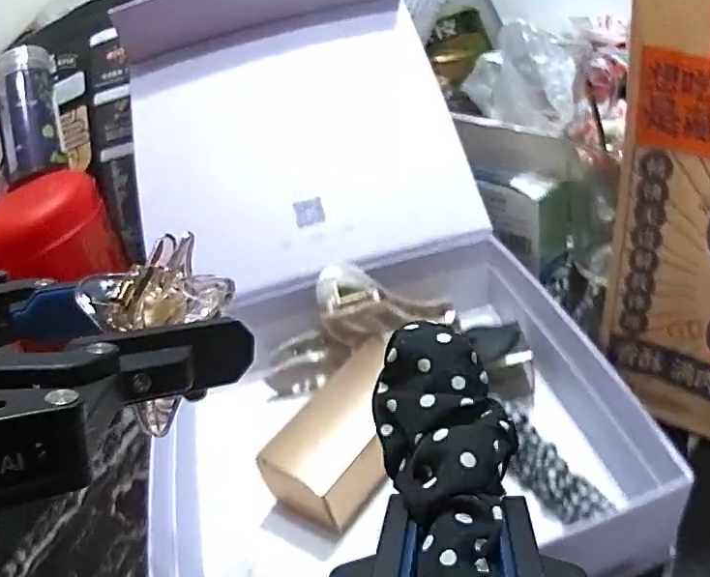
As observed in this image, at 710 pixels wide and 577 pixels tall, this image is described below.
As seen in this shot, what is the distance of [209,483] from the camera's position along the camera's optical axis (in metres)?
0.32

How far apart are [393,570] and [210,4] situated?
1.414ft

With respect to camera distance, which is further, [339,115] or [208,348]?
[339,115]

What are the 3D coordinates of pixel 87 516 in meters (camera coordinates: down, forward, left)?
(0.132, 0.320, 0.169)

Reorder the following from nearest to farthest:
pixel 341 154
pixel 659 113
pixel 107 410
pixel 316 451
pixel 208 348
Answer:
pixel 107 410, pixel 208 348, pixel 659 113, pixel 316 451, pixel 341 154

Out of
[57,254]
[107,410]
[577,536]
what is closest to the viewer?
[107,410]

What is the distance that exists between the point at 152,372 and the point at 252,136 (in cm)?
29.1

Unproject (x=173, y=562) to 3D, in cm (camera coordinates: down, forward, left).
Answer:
(11.9, 24.0, 8.6)

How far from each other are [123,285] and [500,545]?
0.13 meters

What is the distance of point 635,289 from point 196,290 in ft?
0.66

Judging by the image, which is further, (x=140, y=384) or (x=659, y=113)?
(x=659, y=113)

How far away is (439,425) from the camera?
115 millimetres

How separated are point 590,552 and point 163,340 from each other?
0.570 feet

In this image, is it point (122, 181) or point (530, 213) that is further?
point (122, 181)

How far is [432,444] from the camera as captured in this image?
110 mm

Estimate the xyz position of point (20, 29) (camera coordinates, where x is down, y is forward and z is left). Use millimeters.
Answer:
(-252, 469, 328)

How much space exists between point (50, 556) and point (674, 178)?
0.39 m

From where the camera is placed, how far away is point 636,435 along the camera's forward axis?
0.775 ft

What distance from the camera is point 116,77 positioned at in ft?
1.46

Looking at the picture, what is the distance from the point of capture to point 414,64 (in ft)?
1.38

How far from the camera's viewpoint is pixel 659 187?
9.22 inches

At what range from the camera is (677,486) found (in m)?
0.20

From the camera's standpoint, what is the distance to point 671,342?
0.26 meters
